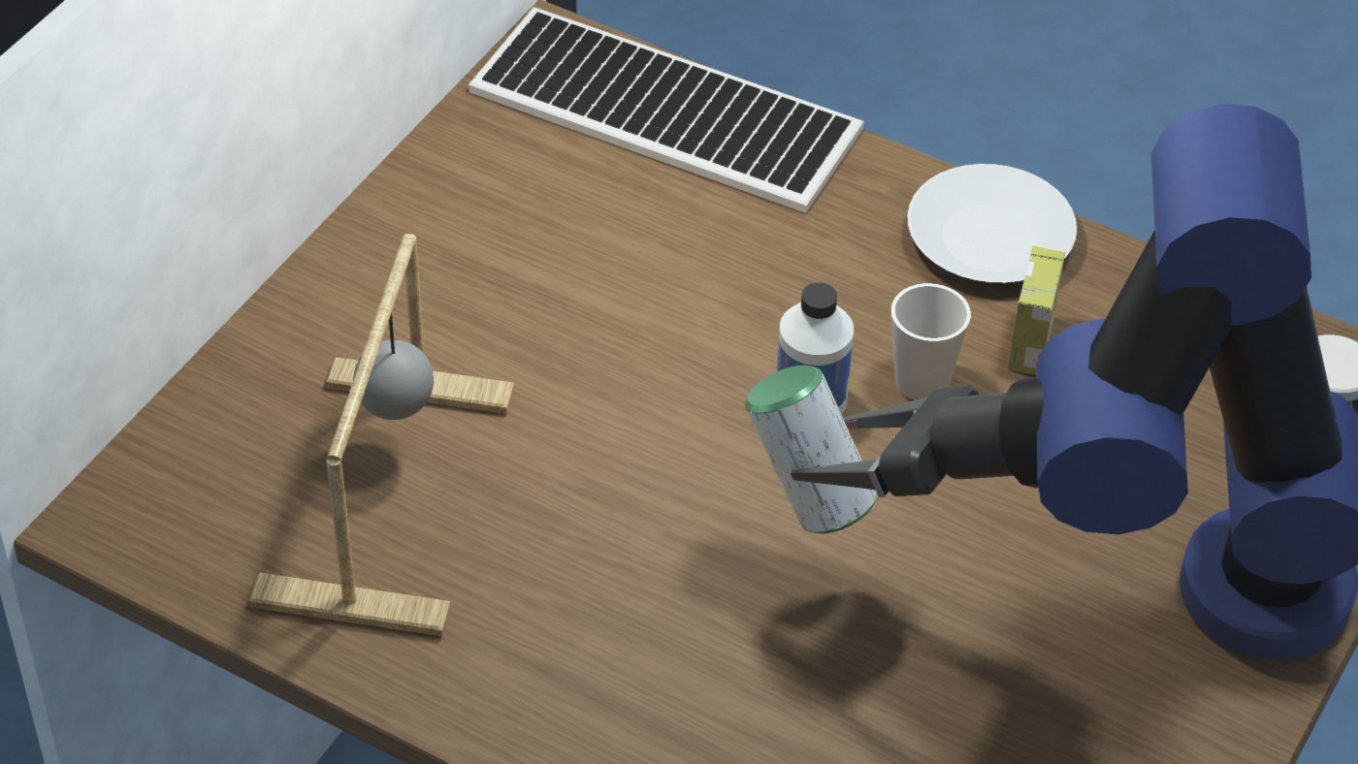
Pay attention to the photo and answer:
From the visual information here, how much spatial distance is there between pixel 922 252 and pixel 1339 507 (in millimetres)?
559

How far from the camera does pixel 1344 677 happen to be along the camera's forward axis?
10.318 feet

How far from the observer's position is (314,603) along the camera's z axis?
2.247 meters

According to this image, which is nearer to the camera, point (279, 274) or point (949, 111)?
point (279, 274)

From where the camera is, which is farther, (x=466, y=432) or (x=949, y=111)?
(x=949, y=111)

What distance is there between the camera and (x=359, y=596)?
2252 millimetres

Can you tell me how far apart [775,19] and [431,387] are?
5.596 feet

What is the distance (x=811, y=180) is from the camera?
2588 mm

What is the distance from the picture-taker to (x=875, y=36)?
12.710ft

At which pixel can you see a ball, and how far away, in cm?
(398,382), 227.7 cm

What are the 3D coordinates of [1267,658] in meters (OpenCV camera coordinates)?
(0.473, 0.223, 2.237)

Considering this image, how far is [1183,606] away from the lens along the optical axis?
227.7cm

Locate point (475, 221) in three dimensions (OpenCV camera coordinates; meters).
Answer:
(-0.187, -0.148, 2.563)

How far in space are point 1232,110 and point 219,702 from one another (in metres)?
1.270

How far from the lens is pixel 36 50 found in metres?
2.058

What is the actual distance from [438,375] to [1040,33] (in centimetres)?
170.2

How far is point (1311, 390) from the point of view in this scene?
2063 mm

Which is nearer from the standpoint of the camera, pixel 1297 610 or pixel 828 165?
pixel 1297 610

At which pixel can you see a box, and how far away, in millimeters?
(1036, 308), 2386 millimeters
